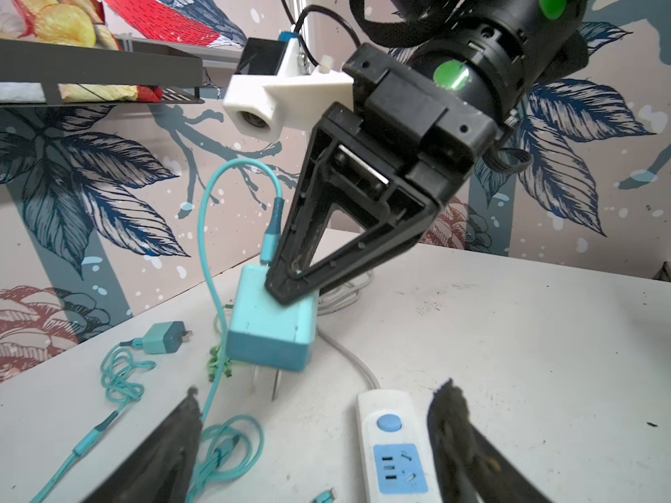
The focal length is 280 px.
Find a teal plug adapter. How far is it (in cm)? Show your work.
Position in the image: (271, 330)
Edges: (233, 309), (315, 327)
Size in pixels = sqrt((315 - 233)**2 + (327 - 309)**2) = 84 px
Physical size ~ 4.1 cm
Distance = focal length * physical size / size in pixels = 280 * 4.1 / 84 = 13.7 cm
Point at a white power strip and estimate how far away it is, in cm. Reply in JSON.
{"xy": [394, 446], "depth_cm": 22.8}
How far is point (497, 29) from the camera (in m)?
0.133
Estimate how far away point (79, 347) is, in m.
0.445
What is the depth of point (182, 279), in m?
0.620
